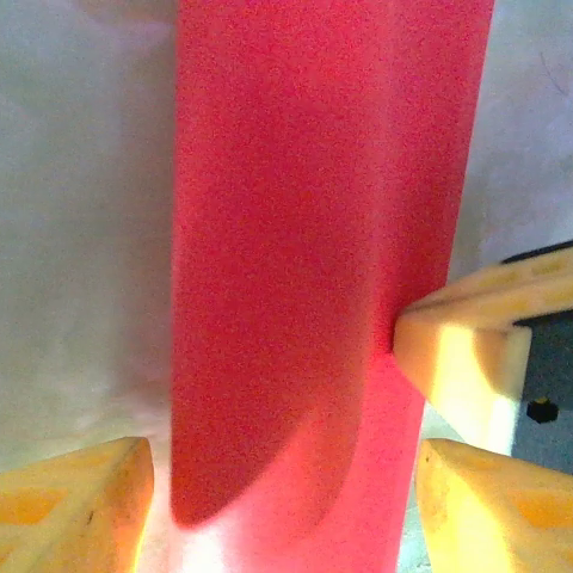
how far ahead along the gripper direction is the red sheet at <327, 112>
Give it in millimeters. 34
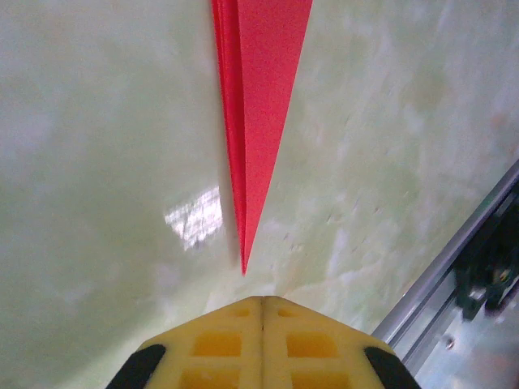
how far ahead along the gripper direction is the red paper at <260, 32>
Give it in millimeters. 51
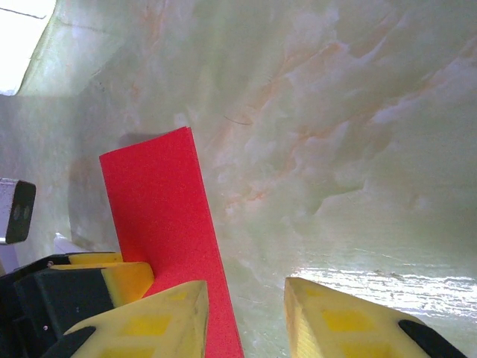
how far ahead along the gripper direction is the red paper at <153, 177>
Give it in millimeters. 123
